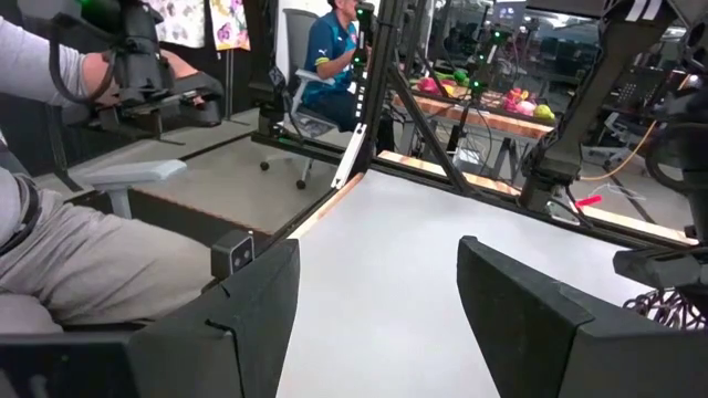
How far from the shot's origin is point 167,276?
28.35 inches

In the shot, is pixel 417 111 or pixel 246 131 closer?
pixel 417 111

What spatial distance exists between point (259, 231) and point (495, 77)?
4.880ft

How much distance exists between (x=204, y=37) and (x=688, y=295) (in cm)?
329.9

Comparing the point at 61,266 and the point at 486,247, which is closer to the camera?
the point at 486,247

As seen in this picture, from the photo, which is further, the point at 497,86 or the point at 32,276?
the point at 497,86

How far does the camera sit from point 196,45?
9.413ft

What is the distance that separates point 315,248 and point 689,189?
1.318 feet

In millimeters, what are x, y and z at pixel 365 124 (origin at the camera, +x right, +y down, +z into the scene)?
(30, -147, 740)

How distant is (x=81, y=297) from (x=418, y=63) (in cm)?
171.2

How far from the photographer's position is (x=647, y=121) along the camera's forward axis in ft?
11.001

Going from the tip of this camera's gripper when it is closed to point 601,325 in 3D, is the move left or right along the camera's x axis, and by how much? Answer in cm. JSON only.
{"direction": "right", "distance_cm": 3.0}

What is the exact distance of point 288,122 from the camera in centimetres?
83.2

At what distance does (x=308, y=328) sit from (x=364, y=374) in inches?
2.95

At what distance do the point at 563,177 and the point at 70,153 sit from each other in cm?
273.1

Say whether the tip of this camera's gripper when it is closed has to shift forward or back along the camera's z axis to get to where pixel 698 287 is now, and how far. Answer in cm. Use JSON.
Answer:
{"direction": "forward", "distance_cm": 17.2}

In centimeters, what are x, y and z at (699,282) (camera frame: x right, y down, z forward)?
(26.5, 6.6, 27.1)

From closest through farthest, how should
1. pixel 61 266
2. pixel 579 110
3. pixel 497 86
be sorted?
pixel 579 110, pixel 61 266, pixel 497 86

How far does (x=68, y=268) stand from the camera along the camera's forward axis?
671 millimetres

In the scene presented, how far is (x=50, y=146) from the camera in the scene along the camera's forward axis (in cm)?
217.6

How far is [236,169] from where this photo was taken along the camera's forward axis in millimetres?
2658

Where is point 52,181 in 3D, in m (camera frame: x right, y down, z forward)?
(-1.811, -0.083, 2.156)

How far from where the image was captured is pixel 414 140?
1777 mm

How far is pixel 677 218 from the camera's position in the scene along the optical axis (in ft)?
9.716

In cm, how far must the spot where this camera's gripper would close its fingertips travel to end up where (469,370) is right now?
31.3

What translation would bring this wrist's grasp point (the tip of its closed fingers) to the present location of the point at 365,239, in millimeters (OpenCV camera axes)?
(11, 48, 437)

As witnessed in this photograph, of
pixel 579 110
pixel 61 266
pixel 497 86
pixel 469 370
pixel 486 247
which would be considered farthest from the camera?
pixel 497 86
